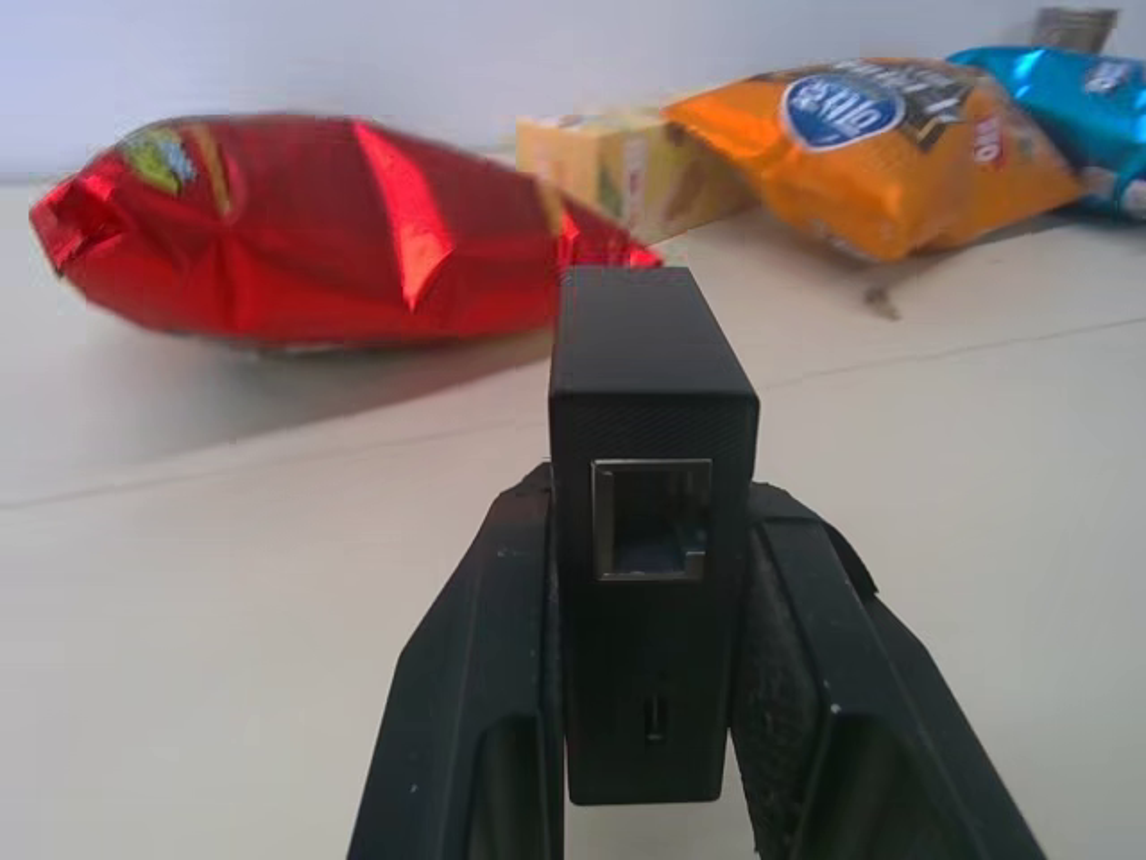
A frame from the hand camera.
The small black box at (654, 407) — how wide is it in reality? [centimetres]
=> I'd estimate 1.9 centimetres.
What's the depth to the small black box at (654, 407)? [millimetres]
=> Roughly 66 millimetres from the viewpoint.
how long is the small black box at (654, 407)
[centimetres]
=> 7.0 centimetres, roughly.
